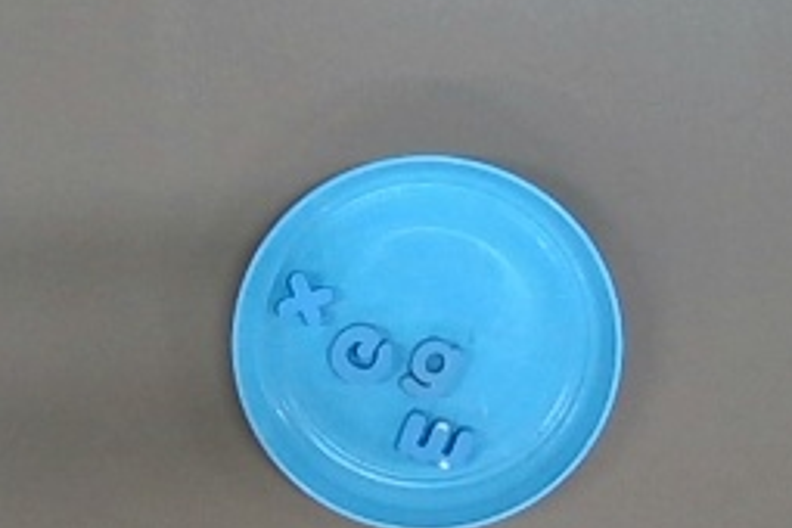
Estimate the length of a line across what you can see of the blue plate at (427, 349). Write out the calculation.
True size ~ 19.8 cm
Edges: (234, 344), (622, 344)
Apparent size = 622 - 234 = 388 px
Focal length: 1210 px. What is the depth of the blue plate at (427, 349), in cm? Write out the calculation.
Depth = focal length * true size / apparent size = 1210 * 19.8 / 388 = 61.7 cm
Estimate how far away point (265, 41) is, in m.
0.609
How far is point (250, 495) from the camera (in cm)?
65.1
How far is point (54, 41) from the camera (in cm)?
61.1
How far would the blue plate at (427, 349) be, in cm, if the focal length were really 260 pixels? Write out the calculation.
Depth = focal length * true size / apparent size = 260 * 19.8 / 388 = 13.3 cm
